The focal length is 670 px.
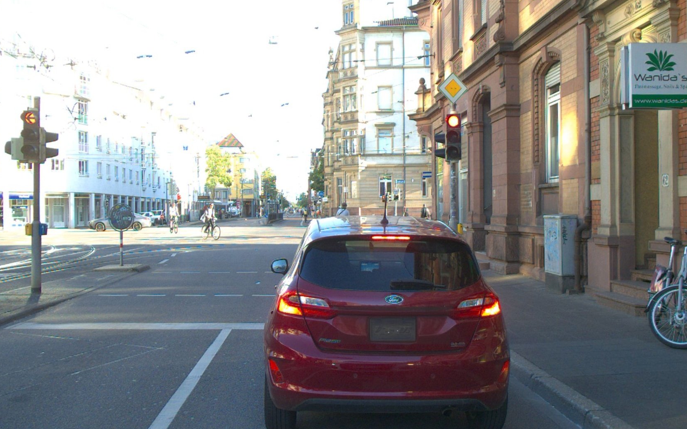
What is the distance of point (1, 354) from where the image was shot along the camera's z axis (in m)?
7.03

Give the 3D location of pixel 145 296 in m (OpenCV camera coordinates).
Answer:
(-3.51, 1.39, 11.88)

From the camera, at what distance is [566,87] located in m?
12.0

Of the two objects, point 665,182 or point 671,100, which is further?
point 665,182

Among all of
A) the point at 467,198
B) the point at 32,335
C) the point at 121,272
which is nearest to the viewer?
the point at 32,335

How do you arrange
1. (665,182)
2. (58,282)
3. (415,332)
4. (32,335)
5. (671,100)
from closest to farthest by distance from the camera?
(415,332)
(671,100)
(32,335)
(665,182)
(58,282)

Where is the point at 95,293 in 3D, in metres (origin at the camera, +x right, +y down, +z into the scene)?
(-4.58, 1.38, 12.40)

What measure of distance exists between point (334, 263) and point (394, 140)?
5889 cm

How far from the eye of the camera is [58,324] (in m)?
9.01

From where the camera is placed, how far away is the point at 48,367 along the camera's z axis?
258 inches

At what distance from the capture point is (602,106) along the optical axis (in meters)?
10.3

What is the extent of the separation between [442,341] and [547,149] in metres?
10.2

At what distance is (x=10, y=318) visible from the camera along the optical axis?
901 cm

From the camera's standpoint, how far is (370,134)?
62.8 metres

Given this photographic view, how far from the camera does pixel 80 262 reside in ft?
63.1

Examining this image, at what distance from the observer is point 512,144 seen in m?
14.5

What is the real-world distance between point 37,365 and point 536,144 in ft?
34.0

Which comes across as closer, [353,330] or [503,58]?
[353,330]

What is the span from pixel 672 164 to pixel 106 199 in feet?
231

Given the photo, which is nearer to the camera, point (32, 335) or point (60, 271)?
point (32, 335)

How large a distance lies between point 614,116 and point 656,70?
2.62 m

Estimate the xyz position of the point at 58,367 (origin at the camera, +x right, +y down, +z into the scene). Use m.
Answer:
(-2.78, 1.42, 6.57)

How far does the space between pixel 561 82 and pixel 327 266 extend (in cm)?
909
